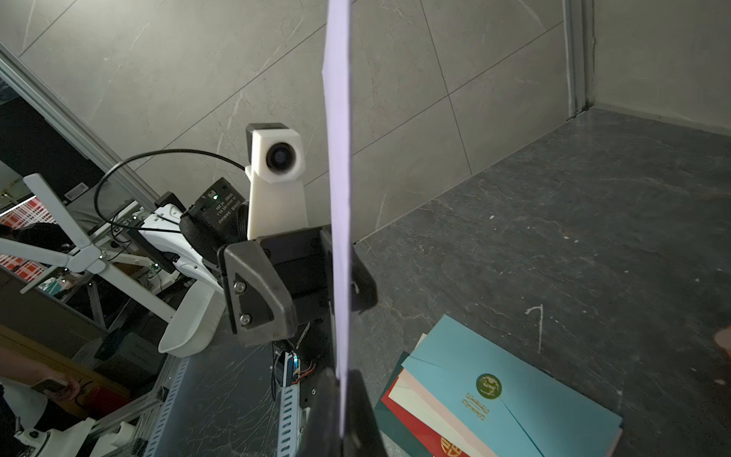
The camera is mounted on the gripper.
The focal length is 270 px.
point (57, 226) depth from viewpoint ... 66.7 centimeters
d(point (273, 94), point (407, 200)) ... 42.9 centimeters
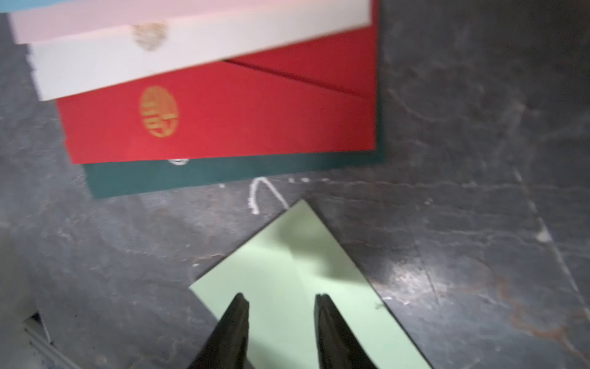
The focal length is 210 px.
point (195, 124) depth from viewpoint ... 10.9 centimeters
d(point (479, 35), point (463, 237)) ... 6.6 centimeters
